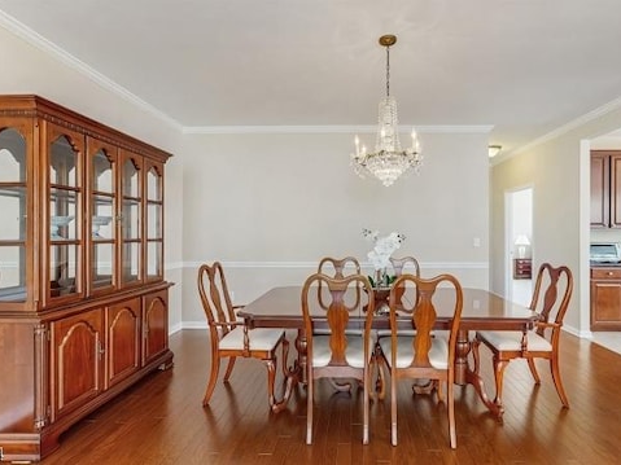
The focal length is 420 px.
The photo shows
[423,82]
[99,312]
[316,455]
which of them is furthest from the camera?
[423,82]

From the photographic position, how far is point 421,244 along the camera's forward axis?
5.25 metres

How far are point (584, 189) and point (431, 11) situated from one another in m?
3.43

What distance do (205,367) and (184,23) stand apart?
2.87m

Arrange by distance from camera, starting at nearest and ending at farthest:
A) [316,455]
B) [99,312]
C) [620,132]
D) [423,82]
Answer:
1. [316,455]
2. [99,312]
3. [423,82]
4. [620,132]

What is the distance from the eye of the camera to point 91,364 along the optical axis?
114 inches

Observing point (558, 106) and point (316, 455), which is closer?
point (316, 455)

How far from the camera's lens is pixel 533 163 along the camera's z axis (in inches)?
237

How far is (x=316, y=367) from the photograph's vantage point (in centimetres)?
262

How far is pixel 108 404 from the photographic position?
10.5ft

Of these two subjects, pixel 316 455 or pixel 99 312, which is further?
pixel 99 312

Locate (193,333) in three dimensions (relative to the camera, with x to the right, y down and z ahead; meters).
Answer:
(-1.40, 1.23, 5.29)

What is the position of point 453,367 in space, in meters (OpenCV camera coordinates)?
(0.86, 0.81, 2.46)

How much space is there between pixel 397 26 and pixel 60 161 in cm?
227

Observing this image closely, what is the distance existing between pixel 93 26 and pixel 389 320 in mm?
2684

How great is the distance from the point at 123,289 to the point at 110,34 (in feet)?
5.96

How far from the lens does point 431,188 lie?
5229mm

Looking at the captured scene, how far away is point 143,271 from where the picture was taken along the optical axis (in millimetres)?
3719

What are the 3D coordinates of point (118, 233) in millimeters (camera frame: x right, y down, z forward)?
(-1435, 10, 3338)

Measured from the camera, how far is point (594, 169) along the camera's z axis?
5189mm

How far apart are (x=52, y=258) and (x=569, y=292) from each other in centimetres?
336

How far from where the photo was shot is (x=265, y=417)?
2891mm

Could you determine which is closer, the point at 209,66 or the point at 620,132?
the point at 209,66
